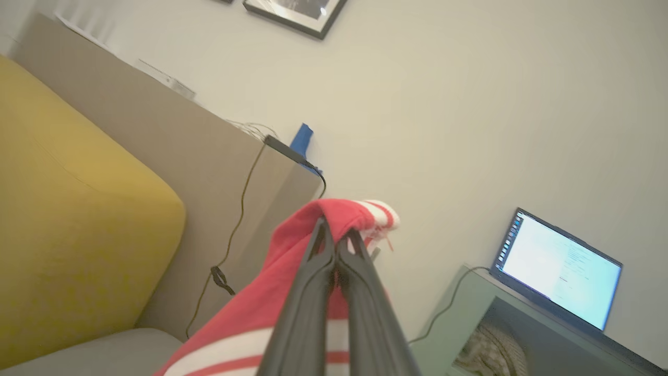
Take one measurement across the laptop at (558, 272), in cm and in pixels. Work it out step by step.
True span ≈ 22.9 cm
Opposite edges: (540, 305), (578, 238)
Span in the image = √((578 − 540)² + (305 − 238)²) = 77 px
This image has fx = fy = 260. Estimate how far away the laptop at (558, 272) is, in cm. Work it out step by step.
Depth = focal length × true span ÷ span in the image = 260 × 22.9 ÷ 77 = 77.3 cm
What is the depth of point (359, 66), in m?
0.96
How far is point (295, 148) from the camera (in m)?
0.91
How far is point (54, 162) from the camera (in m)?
0.47
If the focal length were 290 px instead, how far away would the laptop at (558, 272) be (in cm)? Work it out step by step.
Depth = focal length × true span ÷ span in the image = 290 × 22.9 ÷ 77 = 86.2 cm
